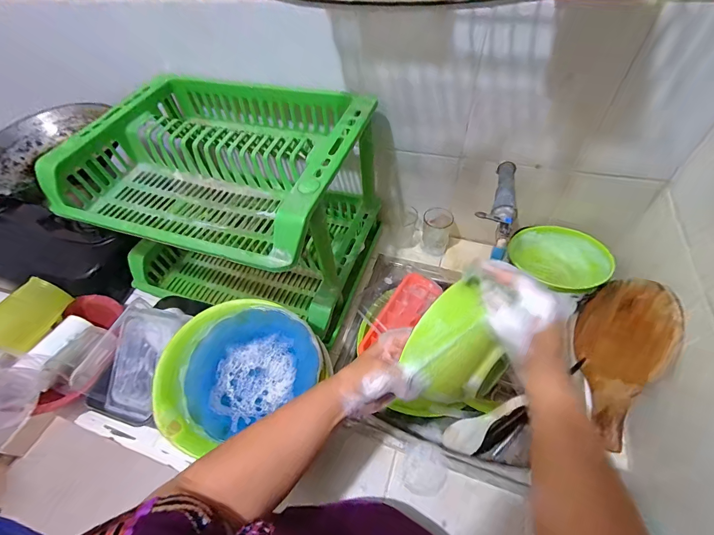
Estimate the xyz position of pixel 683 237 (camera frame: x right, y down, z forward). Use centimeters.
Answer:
(49.5, -4.6, 50.0)

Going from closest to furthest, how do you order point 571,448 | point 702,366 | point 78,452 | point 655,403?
point 571,448
point 702,366
point 655,403
point 78,452

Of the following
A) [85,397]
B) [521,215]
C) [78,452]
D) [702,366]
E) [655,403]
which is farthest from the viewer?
[78,452]

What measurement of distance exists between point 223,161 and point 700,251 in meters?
0.756

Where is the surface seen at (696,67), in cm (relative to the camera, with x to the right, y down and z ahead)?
(45.4, -26.7, 44.0)

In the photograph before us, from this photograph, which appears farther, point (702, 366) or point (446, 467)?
point (446, 467)

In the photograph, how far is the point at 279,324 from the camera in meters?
0.513

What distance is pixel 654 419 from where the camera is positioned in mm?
465

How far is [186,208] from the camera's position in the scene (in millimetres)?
584

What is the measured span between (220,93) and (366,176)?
13.41 inches

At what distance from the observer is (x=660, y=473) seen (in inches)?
17.10

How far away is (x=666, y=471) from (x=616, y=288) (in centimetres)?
27.4

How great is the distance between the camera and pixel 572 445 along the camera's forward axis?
0.288 metres

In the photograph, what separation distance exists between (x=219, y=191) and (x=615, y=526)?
66.0cm

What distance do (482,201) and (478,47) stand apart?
0.941 feet

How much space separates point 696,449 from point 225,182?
31.11 inches

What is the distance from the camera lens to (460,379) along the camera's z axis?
0.351 metres

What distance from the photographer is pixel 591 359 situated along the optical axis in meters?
0.576

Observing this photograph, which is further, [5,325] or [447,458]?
[5,325]

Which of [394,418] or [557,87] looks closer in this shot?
[557,87]

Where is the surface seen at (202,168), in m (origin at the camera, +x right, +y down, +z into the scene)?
(-0.291, -0.186, 0.621)

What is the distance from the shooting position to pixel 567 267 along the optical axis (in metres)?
0.665

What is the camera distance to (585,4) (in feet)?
1.421
